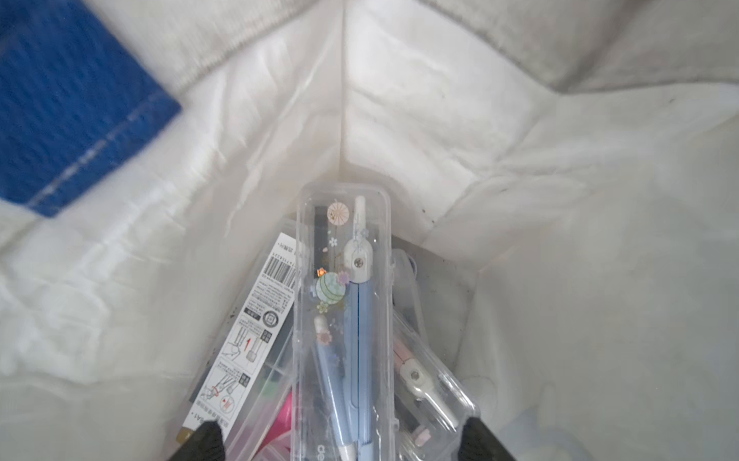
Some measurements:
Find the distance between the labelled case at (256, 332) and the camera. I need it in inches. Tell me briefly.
The depth of the labelled case at (256, 332) is 7 inches.
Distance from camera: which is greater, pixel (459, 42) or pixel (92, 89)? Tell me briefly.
Of pixel (459, 42) and pixel (92, 89), the camera is farther from pixel (459, 42).
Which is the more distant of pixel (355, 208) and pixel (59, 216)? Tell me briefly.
Between pixel (59, 216) and pixel (355, 208), the one that lies farther from the camera is pixel (355, 208).
